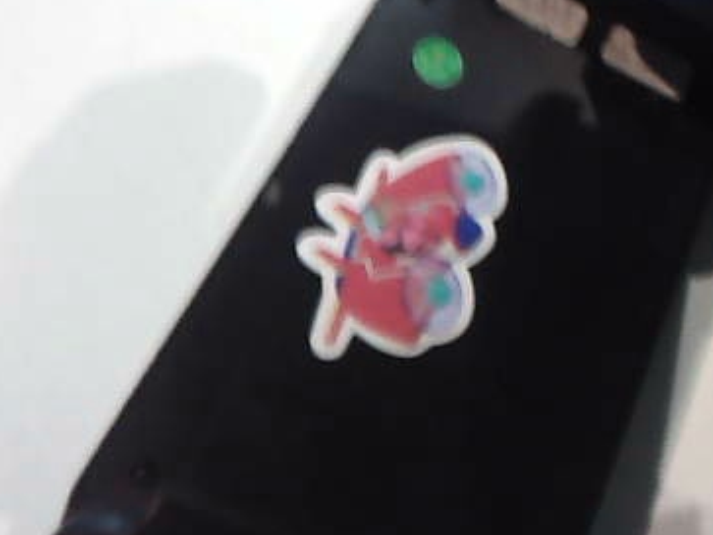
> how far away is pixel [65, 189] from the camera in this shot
The distance from the camera to pixel [65, 189] is 18.5 cm.
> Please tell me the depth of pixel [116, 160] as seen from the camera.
Pixel [116, 160] appears at a camera distance of 18.8 cm.
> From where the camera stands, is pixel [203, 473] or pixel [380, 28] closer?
Between pixel [203, 473] and pixel [380, 28], the one more in the foreground is pixel [203, 473].
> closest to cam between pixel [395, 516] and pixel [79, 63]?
Out of pixel [395, 516] and pixel [79, 63], closest to the camera is pixel [395, 516].
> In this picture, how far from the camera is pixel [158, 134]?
The camera sees pixel [158, 134] at a depth of 19.1 cm.
